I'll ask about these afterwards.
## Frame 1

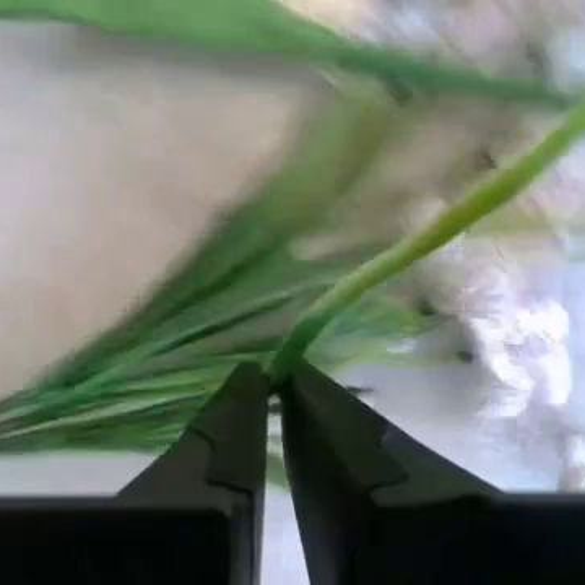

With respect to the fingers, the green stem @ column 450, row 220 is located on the right.
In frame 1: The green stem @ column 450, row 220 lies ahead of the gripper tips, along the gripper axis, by 1.3 cm.
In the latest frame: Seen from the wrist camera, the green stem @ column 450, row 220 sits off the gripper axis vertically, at 3.0 cm up.
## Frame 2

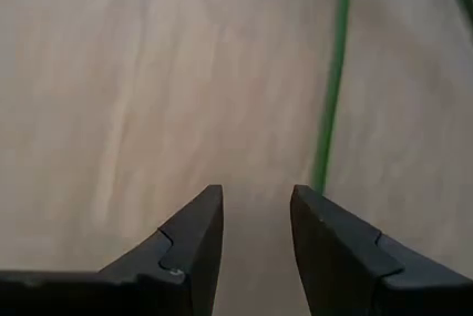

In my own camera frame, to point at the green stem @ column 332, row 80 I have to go up.
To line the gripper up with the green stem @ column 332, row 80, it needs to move 3.4 cm right.
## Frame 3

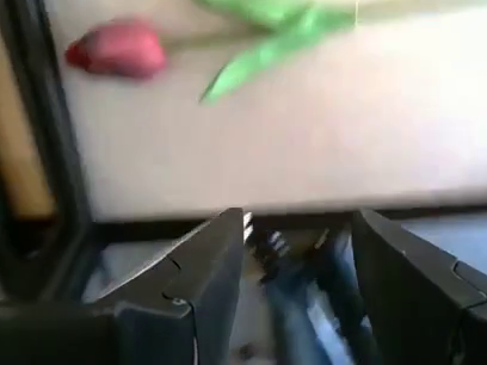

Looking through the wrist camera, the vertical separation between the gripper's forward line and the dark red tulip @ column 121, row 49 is 3.8 cm up.
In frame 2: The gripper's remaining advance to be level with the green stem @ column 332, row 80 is 3.6 cm.
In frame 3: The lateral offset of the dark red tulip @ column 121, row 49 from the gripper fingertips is 7.8 cm left.
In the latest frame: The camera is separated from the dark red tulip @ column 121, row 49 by 19.9 cm.
